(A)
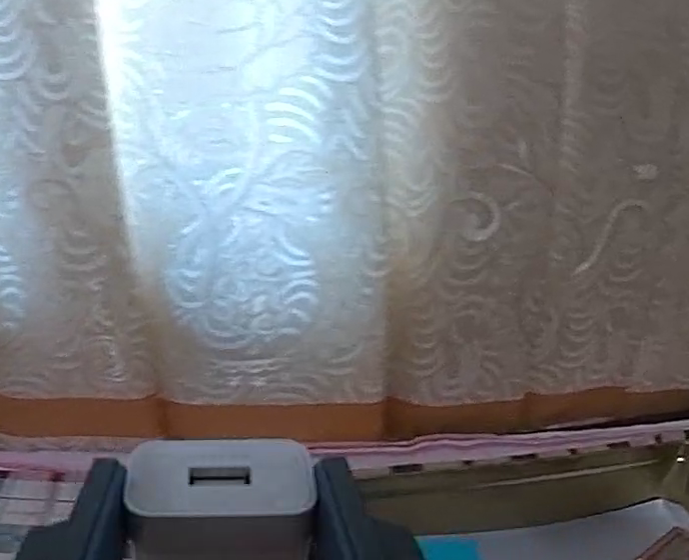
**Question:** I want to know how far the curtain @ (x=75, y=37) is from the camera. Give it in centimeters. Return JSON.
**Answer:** {"result_cm": 27.2}

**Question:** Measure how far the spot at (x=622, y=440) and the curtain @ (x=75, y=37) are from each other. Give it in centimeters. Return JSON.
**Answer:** {"result_cm": 44.4}

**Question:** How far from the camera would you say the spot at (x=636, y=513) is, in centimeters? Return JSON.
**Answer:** {"result_cm": 32.5}

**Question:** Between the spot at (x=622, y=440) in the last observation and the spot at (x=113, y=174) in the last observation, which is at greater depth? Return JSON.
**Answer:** {"result": "spot at (x=622, y=440) in the last observation"}

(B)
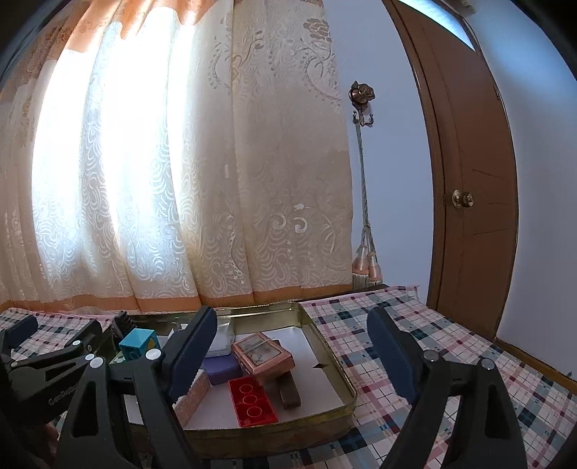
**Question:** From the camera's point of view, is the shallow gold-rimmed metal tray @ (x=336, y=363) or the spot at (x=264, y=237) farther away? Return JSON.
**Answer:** {"result": "spot at (x=264, y=237)"}

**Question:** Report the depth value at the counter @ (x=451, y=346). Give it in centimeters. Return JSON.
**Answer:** {"result_cm": 23.1}

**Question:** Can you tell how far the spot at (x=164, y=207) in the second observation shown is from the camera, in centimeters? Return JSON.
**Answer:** {"result_cm": 33.4}

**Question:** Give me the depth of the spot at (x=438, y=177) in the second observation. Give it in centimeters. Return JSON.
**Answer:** {"result_cm": 55.3}

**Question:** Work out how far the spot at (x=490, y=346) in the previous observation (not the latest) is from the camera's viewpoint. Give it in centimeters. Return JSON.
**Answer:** {"result_cm": 39.9}

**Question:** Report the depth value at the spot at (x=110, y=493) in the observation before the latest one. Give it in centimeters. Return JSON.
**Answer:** {"result_cm": 9.9}

